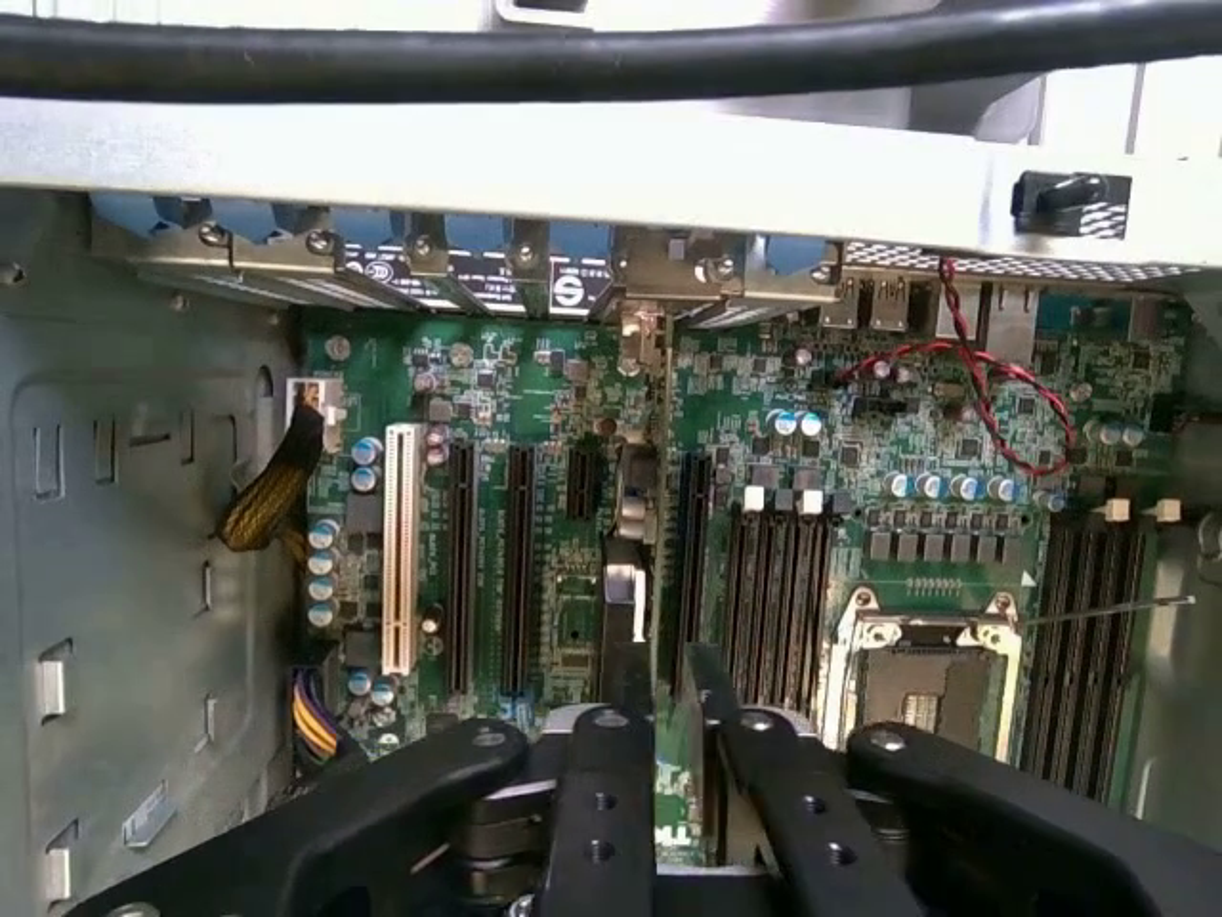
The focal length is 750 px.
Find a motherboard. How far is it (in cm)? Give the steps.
Location: (545, 495)
Opposite edges: (303, 591), (1147, 569)
Size in the image = √((1147 - 303)² + (591 - 569)²) = 844 px
True size ≈ 31.4 cm
Distance = focal length · true size / size in the image = 750 · 31.4 / 844 = 27.9 cm
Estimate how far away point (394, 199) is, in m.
0.107
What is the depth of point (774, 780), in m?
0.092
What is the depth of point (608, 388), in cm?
26.6
